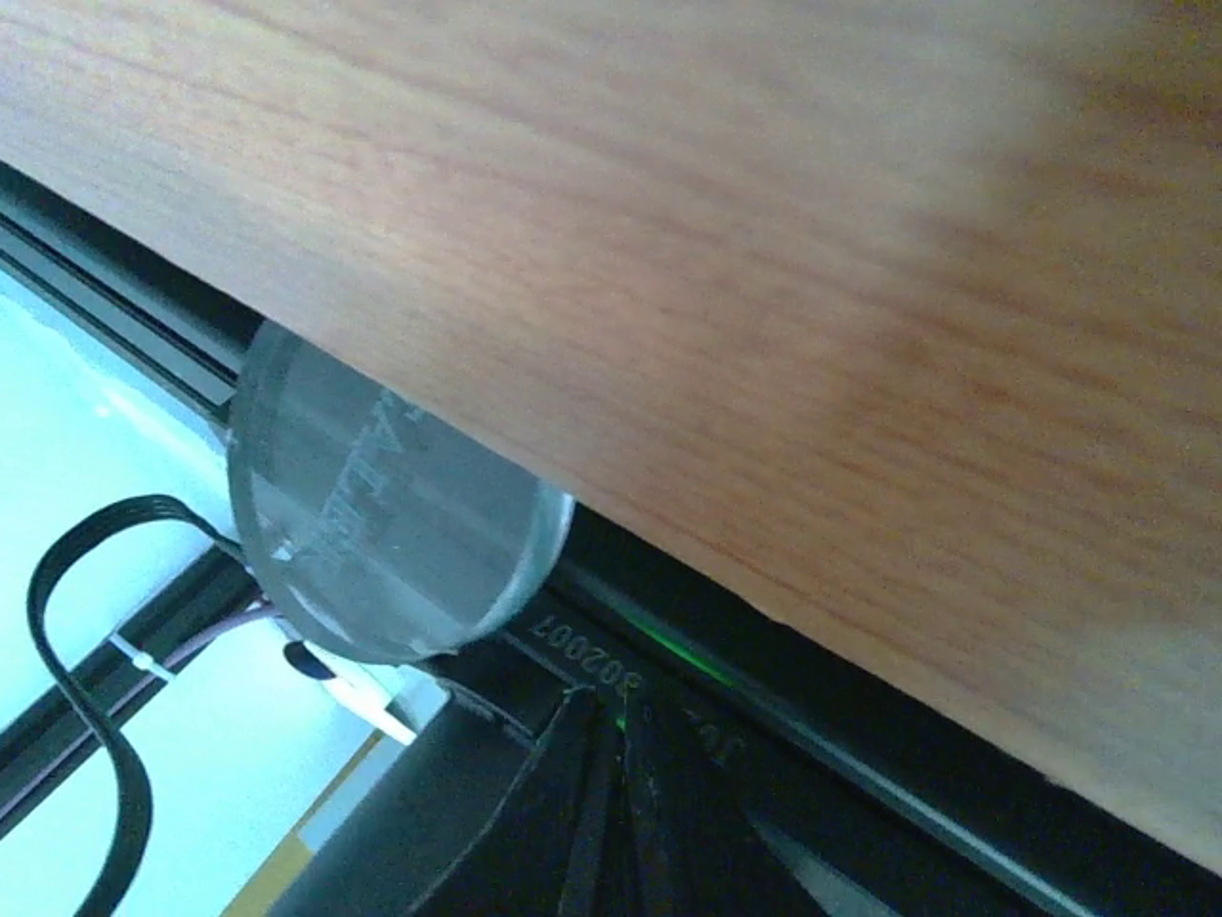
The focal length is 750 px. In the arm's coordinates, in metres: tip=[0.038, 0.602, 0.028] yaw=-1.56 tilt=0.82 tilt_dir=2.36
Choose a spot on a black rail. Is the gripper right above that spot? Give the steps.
Black rail: pixel (113, 287)
Spot straight below the gripper: (680, 643)
Error right in the picture ≈ -0.144 m
Error up in the picture ≈ -0.014 m (measured in the arm's xy plane; from this camera angle, the point appears above the landing spot)
Picture right, in the arm's axes = (cos(yaw), sin(yaw)) = (cos(-1.56), sin(-1.56)) = (0.011, -1.000)
Picture up, in the arm's axes = (-sin(yaw), cos(yaw)) = (1.000, 0.011)
Move = error right × picture right + error up × picture up = -0.144 × (0.011, -1.000) + (-0.014) × (1.000, 0.011) = (-0.016, 0.144) m
Target = tip + move = (0.038, 0.602) + (-0.016, 0.144) = (0.022, 0.746) m
Length of the move = √((-0.016)² + 0.144²) = 0.145 m
Lined up (within 0.02 m)? 0.145 ≥ 0.02, so no
